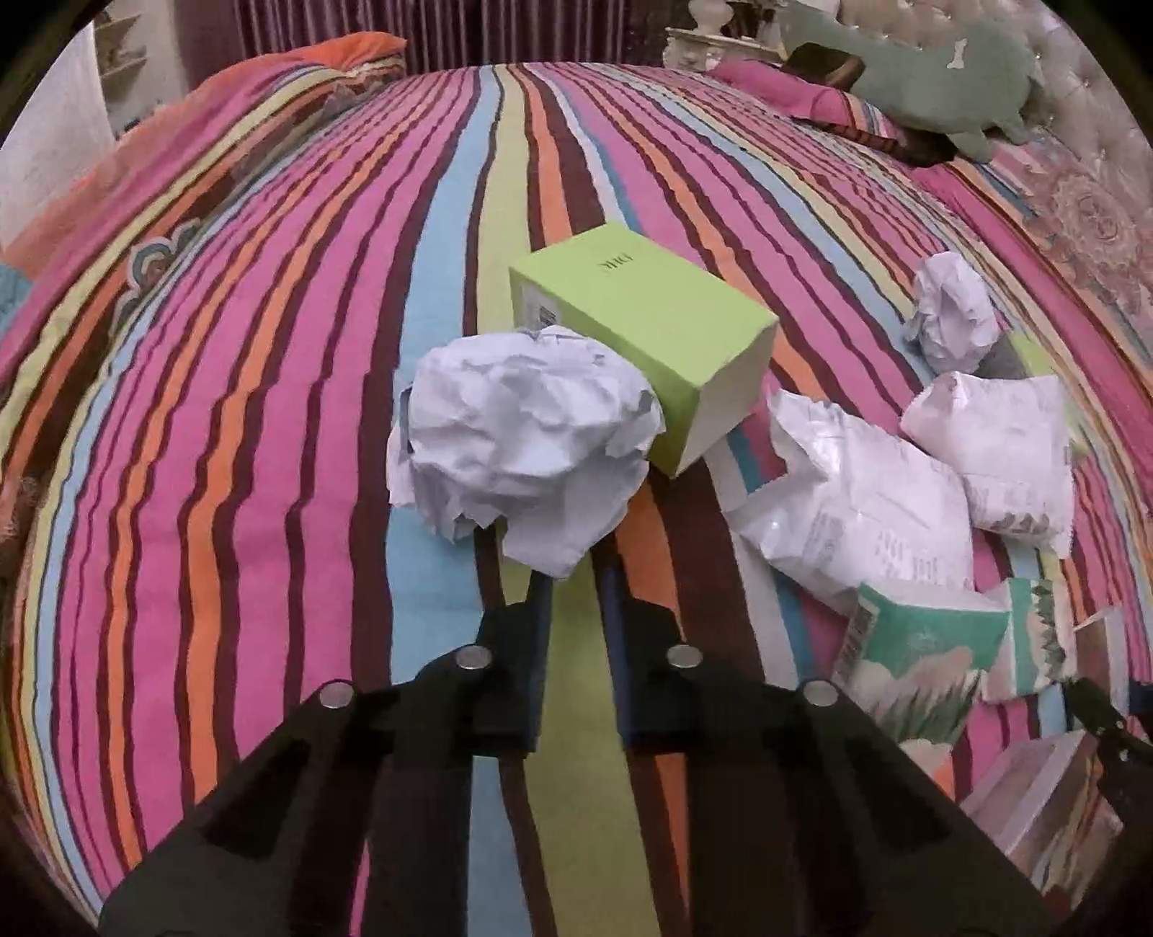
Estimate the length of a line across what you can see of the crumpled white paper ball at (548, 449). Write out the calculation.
Real size ≈ 6.4 cm
Edge pixels: (404, 393), (638, 485)
Apparent size = √((638 - 404)² + (485 - 393)²) = 251 px
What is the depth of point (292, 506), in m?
0.144
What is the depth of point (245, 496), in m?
0.144
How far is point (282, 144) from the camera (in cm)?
37.5
